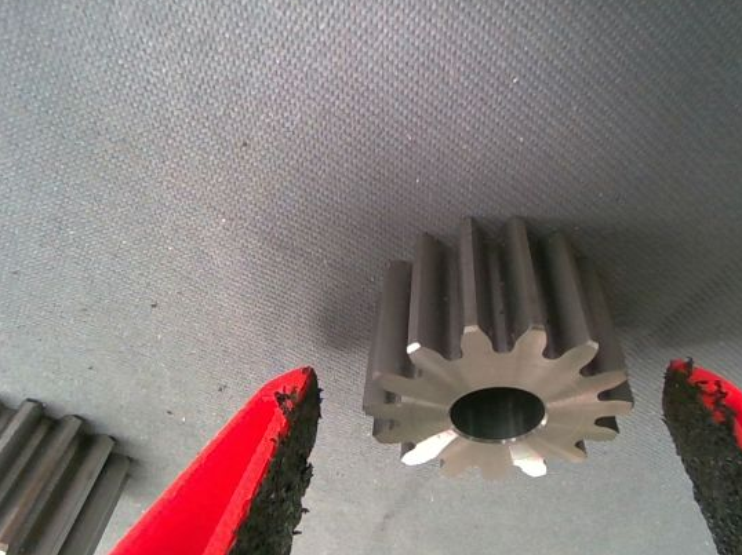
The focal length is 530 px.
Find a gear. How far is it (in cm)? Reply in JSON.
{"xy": [498, 365], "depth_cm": 7.5}
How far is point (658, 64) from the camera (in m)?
0.07
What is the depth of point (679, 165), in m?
0.08
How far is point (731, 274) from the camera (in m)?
0.10
